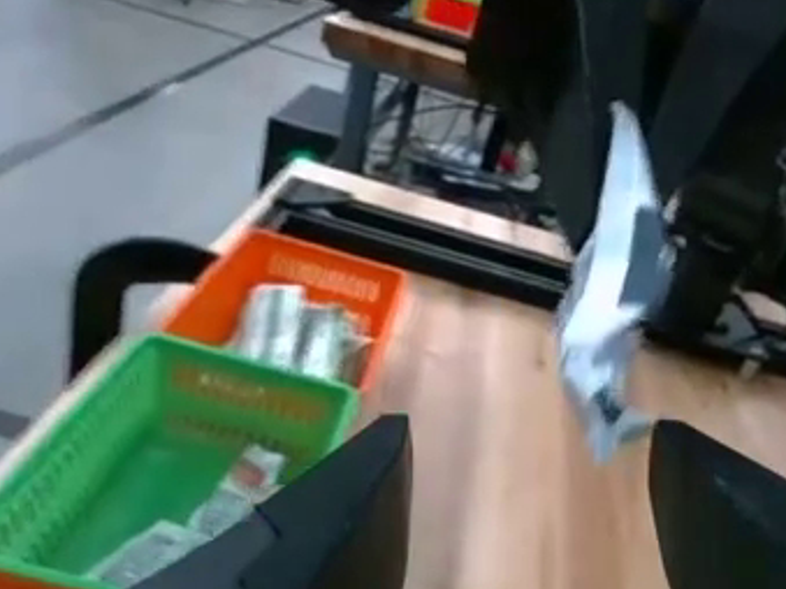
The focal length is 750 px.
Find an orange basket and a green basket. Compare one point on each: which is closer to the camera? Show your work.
Orange basket: pixel (341, 279), depth ≈ 50.6 cm
Green basket: pixel (131, 462), depth ≈ 36.2 cm
Depths: 36.2 < 50.6
Answer: green basket
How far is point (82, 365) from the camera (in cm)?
48.2
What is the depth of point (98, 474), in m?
0.34
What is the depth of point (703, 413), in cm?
57.5
